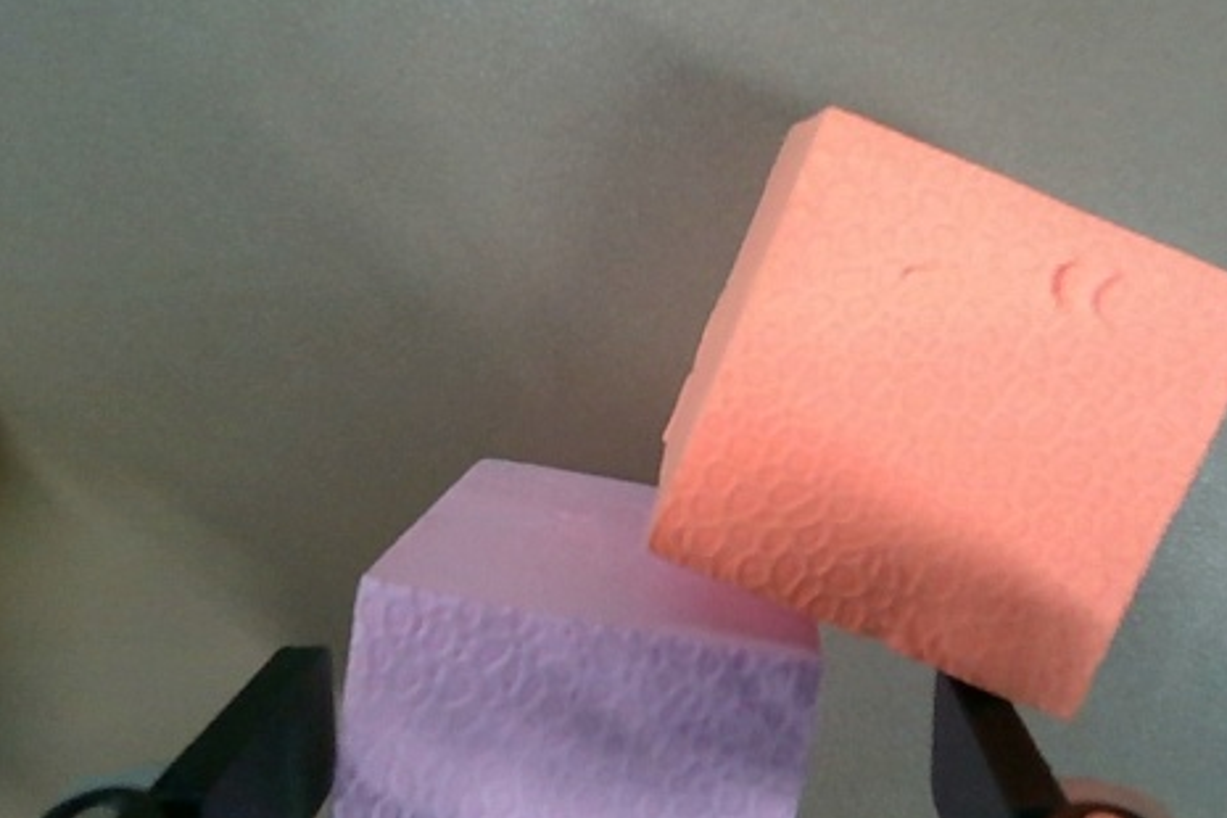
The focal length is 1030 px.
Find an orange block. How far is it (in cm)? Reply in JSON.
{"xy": [959, 391], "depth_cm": 12.2}
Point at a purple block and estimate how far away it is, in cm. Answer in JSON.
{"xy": [576, 719], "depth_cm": 12.8}
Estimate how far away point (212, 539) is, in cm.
19.4
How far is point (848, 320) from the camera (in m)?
0.121
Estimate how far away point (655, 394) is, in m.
0.188
